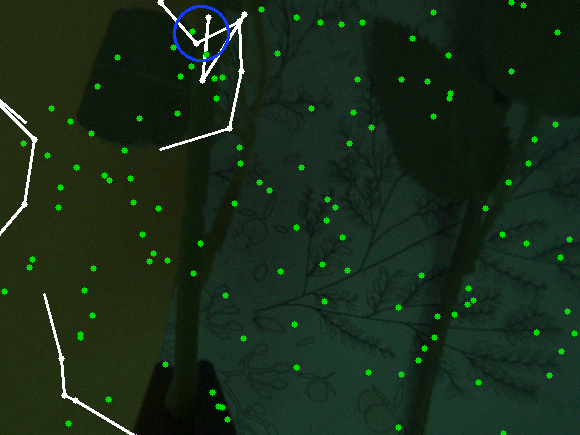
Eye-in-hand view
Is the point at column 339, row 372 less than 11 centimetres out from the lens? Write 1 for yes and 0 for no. 0
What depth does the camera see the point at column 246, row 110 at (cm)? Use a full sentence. The camera is separated from the point at column 246, row 110 by 13.9 centimetres.
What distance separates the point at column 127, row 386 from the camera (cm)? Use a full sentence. The distance from the camera to the point at column 127, row 386 is 14.5 centimetres.
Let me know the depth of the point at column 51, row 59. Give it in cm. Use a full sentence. The distance from the camera to the point at column 51, row 59 is 13.4 centimetres.
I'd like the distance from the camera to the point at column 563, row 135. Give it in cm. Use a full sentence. The estimated depth of the point at column 563, row 135 from the camera is 14.3 centimetres.
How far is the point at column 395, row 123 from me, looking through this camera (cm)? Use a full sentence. Along the camera's viewing axis, the point at column 395, row 123 is 13.7 centimetres out.
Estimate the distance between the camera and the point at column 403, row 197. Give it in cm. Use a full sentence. The distance from the camera to the point at column 403, row 197 comes out to 14.3 centimetres.
